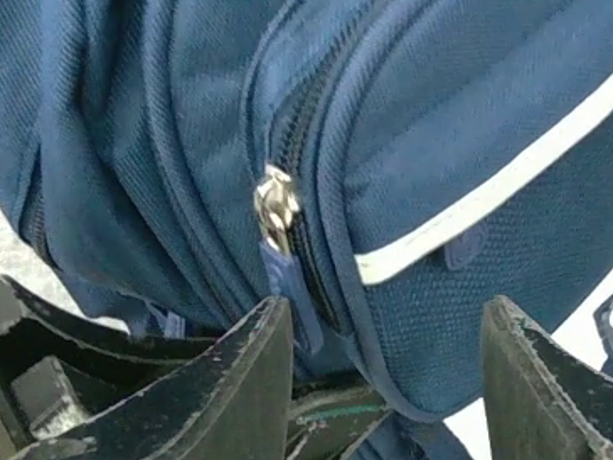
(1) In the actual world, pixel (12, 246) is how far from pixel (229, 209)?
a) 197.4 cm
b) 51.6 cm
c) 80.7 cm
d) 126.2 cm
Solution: b
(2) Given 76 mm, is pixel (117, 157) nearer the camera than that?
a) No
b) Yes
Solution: a
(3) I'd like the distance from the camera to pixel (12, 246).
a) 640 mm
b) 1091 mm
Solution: a
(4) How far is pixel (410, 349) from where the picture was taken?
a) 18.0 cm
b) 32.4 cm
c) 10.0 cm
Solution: a
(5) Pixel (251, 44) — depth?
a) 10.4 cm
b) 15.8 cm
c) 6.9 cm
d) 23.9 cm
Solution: b
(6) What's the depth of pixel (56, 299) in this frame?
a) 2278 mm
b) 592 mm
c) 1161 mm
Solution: b
